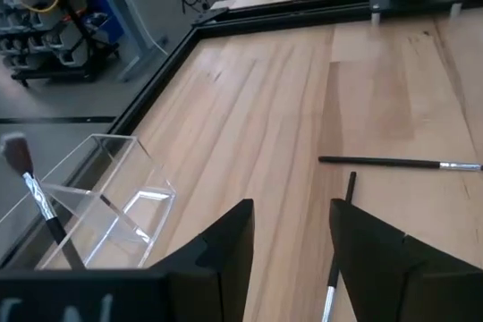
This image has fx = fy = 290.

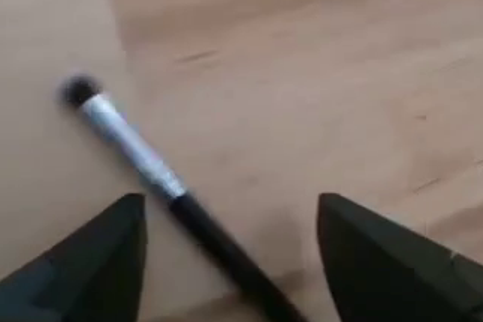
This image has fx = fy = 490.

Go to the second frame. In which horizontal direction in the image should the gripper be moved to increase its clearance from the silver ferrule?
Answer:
right
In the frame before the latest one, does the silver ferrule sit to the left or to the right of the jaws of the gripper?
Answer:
left
